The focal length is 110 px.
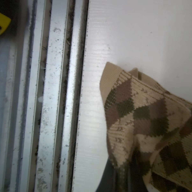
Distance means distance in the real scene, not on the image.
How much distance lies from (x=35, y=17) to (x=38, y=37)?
0.077ft

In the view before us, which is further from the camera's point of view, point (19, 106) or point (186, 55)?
point (19, 106)

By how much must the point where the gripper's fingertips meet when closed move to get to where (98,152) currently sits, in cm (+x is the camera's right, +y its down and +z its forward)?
(-1.7, 1.3, 3.6)

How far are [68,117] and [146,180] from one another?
0.326 feet

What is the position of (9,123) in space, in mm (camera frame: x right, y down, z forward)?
(-102, 31, 160)

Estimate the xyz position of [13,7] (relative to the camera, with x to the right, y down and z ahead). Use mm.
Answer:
(-89, -93, 143)

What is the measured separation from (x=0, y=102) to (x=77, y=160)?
0.379ft

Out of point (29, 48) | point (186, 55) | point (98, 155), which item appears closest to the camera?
point (186, 55)

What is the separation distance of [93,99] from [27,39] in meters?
0.10

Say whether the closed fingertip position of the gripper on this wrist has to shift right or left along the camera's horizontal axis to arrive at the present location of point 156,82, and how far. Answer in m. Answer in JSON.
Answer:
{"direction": "right", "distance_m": 0.045}

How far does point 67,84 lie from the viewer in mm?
141

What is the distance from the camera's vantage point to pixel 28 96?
15.4 centimetres

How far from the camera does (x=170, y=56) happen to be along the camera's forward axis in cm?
10.2

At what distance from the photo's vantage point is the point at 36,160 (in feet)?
0.50

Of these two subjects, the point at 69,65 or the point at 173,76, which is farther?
the point at 69,65

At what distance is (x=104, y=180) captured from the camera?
0.207ft

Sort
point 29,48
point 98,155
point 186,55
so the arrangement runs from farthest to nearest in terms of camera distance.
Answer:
1. point 29,48
2. point 98,155
3. point 186,55

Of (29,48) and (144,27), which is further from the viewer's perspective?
(29,48)

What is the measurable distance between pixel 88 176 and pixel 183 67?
15.9 centimetres

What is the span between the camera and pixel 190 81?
0.10 meters

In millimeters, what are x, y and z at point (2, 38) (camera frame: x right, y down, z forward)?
(-111, -67, 161)

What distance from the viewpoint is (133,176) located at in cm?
6.2

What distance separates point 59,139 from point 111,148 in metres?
0.09

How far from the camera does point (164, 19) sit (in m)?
0.10

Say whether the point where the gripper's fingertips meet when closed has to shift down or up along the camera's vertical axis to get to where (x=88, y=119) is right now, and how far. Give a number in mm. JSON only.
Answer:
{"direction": "up", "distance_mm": 22}

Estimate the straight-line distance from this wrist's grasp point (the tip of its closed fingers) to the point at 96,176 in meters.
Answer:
0.06

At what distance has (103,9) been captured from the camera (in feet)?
0.42
